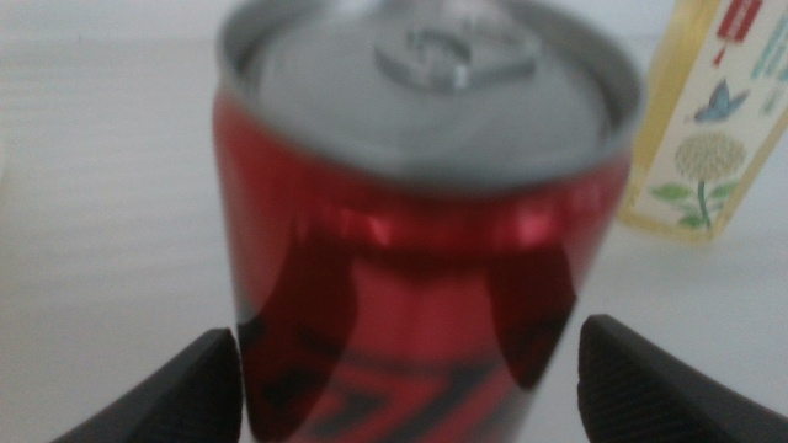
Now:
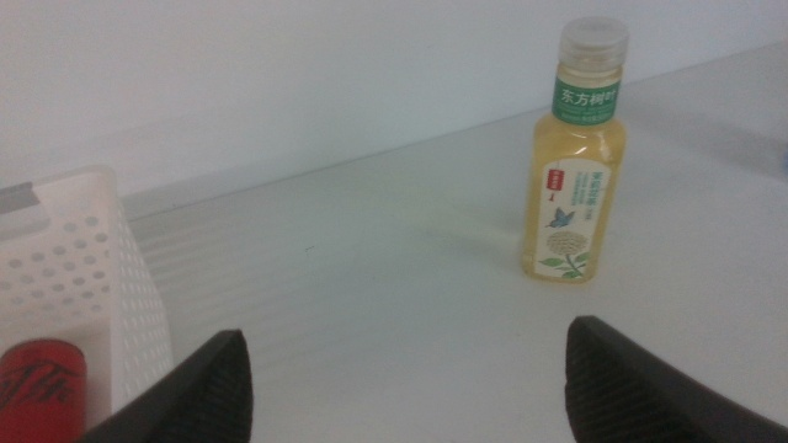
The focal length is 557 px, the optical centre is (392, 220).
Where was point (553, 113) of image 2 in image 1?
out of view
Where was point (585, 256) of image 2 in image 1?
[729, 189]
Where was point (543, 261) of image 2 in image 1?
[656, 189]
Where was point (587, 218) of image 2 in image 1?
[766, 110]
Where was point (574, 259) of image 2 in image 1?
[710, 191]
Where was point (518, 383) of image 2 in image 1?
hidden
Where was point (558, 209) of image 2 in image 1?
[721, 85]
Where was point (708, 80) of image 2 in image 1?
out of view
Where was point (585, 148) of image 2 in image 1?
out of view
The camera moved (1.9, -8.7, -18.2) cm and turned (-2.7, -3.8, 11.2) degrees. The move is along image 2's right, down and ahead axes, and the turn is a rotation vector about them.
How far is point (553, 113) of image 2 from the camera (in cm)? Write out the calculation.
In image 1: out of view, so can't triangulate
Depth by eye ≈ 37.9 cm
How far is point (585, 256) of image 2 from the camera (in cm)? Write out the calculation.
In image 1: (729, 189)
Lens distortion: small
With the camera's turn undone = (729, 189) rotated by (2.7, 3.8, -11.2) degrees = (768, 89)
Parallax in x = 768 - 585 = 183 px
Pixels from centre = 768 - 392 = 376 px
Depth = (focal length * move right - pixels from centre * move ahead) / parallax = (557 * 1.9 - 376 * (-18.2)) / 183 = (1058.3 - (-6843.2)) / 183 = 7901.5 / 183 = 43.2 cm
